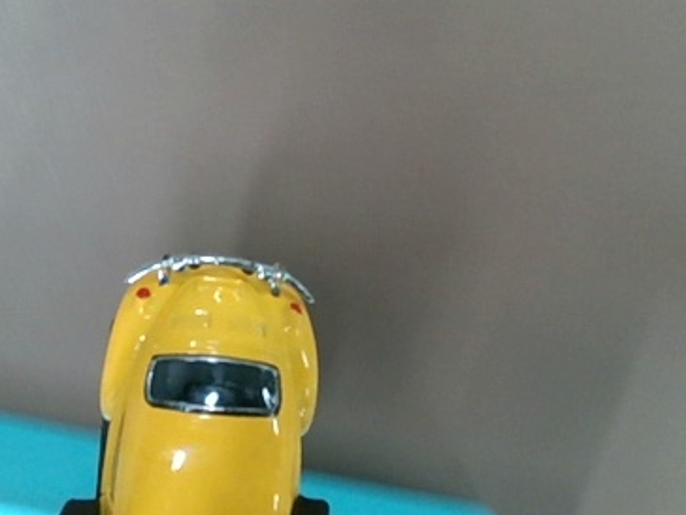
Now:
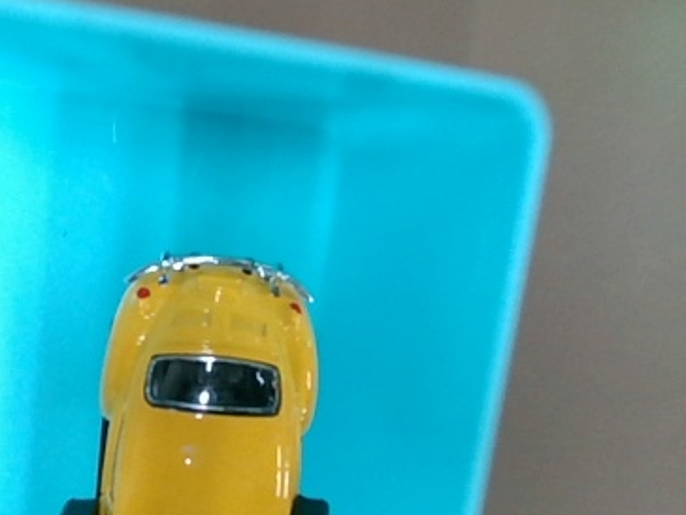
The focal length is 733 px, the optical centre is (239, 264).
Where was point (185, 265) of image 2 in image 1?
moved
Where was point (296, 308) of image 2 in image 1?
moved
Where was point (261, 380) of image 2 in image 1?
moved
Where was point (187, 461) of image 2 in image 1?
moved
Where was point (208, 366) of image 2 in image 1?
moved
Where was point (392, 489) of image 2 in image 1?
out of view
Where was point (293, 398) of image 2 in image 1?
moved
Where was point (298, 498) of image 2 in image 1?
on the gripper
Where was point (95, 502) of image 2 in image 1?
on the gripper
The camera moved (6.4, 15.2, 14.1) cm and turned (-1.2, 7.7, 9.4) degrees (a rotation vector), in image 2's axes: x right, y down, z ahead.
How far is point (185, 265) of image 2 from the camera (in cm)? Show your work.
Same point in image 1: it moved, so can't triangulate
Depth by eye ≈ 16.2 cm
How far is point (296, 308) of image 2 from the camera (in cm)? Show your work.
Same point in image 1: it moved, so can't triangulate
Depth by eye ≈ 16.0 cm
